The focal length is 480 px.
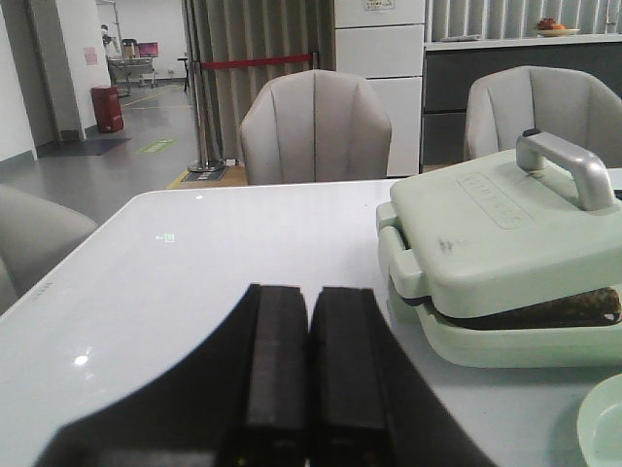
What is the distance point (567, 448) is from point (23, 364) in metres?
0.45

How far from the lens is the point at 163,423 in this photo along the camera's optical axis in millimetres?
65

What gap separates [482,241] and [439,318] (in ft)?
0.23

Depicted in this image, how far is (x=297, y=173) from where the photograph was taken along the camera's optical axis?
62.69 inches

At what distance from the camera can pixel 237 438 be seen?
0.229 feet

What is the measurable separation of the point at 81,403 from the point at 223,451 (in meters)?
0.39

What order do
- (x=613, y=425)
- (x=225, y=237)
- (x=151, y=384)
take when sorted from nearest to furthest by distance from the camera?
1. (x=151, y=384)
2. (x=613, y=425)
3. (x=225, y=237)

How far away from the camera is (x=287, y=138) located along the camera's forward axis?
155.7 centimetres

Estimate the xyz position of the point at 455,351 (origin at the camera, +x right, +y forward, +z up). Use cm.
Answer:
(10.8, 36.2, -10.4)

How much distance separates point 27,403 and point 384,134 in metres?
1.18

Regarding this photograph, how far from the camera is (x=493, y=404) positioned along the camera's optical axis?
1.204 feet

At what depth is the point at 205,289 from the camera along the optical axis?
0.56 meters

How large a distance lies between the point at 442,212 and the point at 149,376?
30.0 centimetres

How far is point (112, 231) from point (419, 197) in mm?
494

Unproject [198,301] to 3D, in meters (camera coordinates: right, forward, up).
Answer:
(-0.126, 0.534, -0.097)

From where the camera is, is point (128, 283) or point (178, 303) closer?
point (178, 303)

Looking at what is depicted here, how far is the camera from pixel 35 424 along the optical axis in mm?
372

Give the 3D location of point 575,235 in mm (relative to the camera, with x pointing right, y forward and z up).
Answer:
(191, 350, -16)

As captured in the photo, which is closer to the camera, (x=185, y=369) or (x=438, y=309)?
(x=185, y=369)

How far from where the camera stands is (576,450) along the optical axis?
325 mm

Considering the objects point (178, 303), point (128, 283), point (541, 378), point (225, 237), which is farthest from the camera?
point (225, 237)

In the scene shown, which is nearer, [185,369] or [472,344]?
[185,369]

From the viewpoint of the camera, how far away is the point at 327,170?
1578 mm
